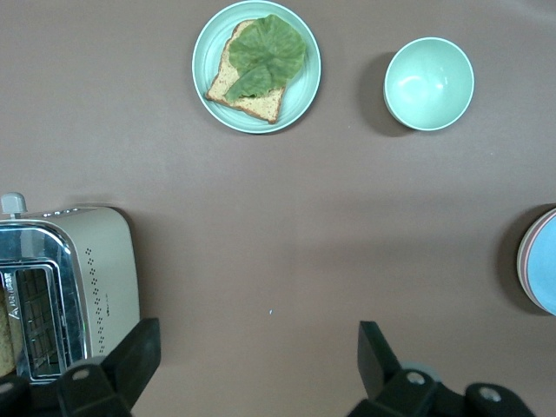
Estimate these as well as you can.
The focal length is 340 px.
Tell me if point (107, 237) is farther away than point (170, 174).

no

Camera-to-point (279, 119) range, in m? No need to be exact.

0.54 m

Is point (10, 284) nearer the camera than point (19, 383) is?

no

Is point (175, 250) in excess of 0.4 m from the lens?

yes

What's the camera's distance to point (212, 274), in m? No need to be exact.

0.57 m

